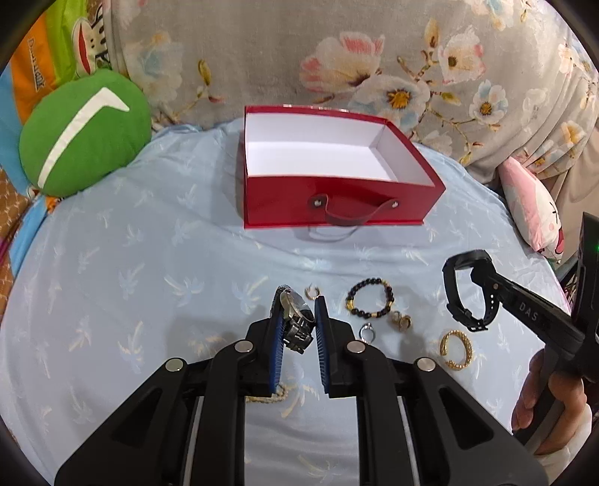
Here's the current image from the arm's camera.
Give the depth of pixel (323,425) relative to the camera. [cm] 17.1 centimetres.
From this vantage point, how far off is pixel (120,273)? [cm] 23.6 centimetres.
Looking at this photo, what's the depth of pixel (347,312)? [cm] 26.2 centimetres.
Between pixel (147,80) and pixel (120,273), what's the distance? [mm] 475 millimetres.
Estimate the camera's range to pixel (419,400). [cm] 4.7 centimetres.
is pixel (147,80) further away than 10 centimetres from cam Yes.
